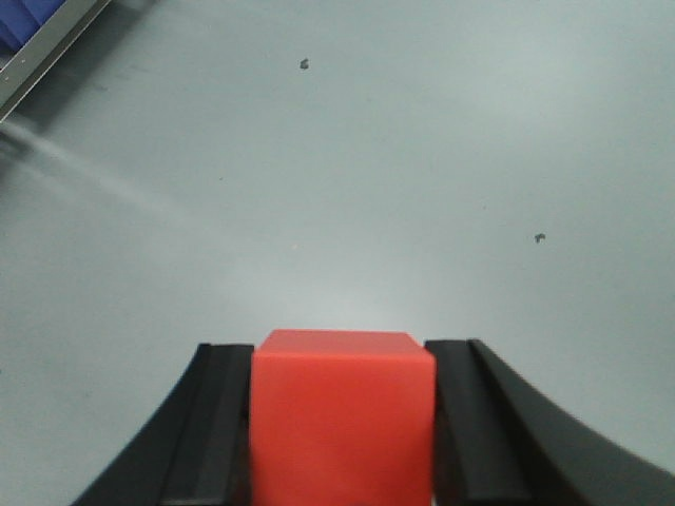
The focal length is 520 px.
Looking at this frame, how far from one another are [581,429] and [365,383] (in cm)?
3.4

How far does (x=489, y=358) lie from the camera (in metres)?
0.097

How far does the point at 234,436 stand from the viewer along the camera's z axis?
8.1cm

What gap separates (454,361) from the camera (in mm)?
98

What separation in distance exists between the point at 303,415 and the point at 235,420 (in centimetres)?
1.2

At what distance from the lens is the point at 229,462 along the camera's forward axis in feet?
0.247

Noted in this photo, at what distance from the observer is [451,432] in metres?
0.082

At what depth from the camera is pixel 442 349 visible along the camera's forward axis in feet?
0.330

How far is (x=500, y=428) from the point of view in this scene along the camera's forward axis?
0.273 feet

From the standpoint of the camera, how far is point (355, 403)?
90 mm

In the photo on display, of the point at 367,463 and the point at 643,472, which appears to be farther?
the point at 367,463

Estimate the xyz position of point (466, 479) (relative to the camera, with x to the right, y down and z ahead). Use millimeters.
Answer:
(18, 34, 73)

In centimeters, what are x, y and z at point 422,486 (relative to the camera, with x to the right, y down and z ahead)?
(1.5, 4.4, 9.2)

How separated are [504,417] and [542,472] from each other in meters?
0.016

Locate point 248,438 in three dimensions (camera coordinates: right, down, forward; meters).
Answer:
(-0.015, 0.034, 0.088)

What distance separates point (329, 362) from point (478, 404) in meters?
0.026

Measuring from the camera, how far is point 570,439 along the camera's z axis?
0.072 metres

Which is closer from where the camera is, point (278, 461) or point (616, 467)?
point (616, 467)

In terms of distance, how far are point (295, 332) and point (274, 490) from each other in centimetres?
3.0
